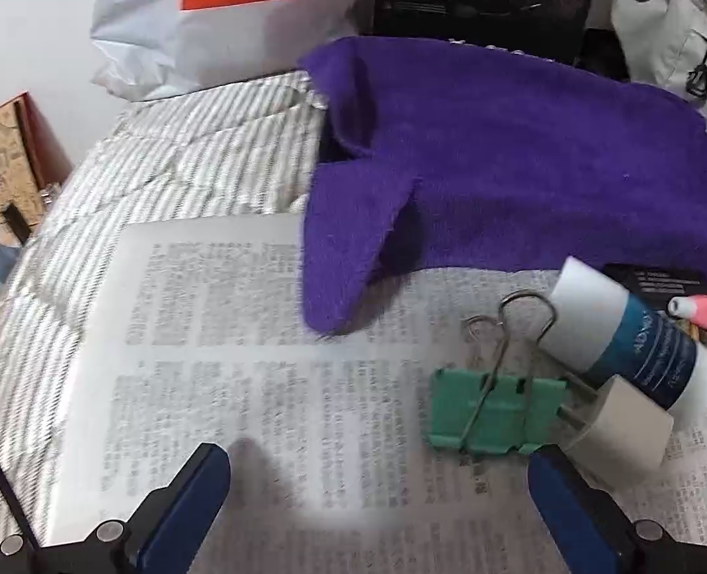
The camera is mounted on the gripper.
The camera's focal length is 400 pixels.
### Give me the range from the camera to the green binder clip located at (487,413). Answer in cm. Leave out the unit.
11.1

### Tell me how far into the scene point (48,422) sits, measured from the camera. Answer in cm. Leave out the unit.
11.9

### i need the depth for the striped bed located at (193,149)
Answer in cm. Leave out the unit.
23.3

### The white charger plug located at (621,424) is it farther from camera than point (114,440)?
no

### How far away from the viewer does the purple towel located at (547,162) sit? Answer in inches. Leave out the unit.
8.4

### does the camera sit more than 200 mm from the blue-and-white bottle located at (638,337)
no

